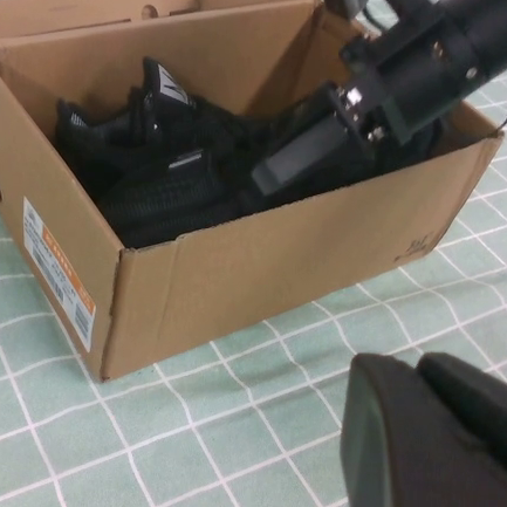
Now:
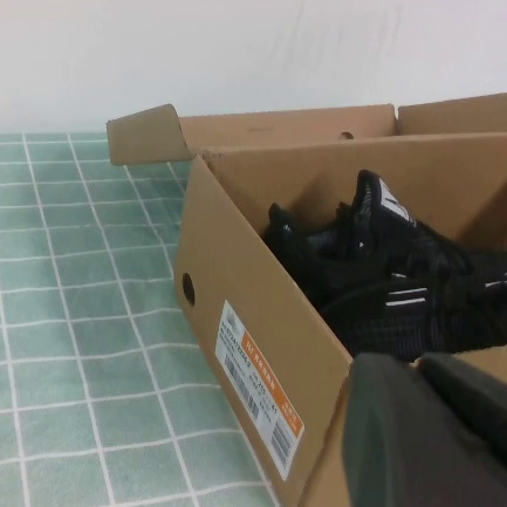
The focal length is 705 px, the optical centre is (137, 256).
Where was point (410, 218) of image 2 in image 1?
[189, 100]
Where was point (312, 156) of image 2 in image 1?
[98, 43]
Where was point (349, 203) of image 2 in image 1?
[140, 86]
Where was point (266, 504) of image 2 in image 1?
[76, 373]
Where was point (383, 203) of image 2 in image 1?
[162, 90]
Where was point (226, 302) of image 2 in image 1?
[25, 198]
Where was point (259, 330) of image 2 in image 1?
[53, 224]
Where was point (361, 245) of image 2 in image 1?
[155, 126]
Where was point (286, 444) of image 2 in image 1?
[85, 322]
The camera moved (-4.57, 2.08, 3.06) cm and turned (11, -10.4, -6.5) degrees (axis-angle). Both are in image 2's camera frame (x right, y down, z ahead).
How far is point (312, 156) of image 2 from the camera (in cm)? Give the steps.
Match in image 1: (98, 43)
Lens distortion: small
Without the rotation = (98, 43) rotated by (-11, 10.4, 6.5) degrees = (242, 187)
Parallax in x = 242 − 312 = -70 px
Pixels from centre = 242 − 137 = 105 px
Depth = (focal length × move right − pixels from centre × move ahead) ÷ parallax = (705 × (-4.57) − 105 × 3.06) ÷ (-70) = (-3221.85 − 321.3) ÷ (-70) = -3543.15 ÷ (-70) = 50.6 cm
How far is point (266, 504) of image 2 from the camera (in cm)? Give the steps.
Match in image 1: (76, 373)
Lens distortion: small
Without the rotation = (76, 373) rotated by (-11, 10.4, 6.5) degrees = (183, 518)
Parallax in x = 183 − 266 = -83 px
Pixels from centre = 183 − 137 = 46 px
Depth = (focal length × move right − pixels from centre × move ahead) ÷ parallax = (705 × (-4.57) − 46 × 3.06) ÷ (-83) = (-3221.85 − 140.76) ÷ (-83) = -3362.61 ÷ (-83) = 40.5 cm
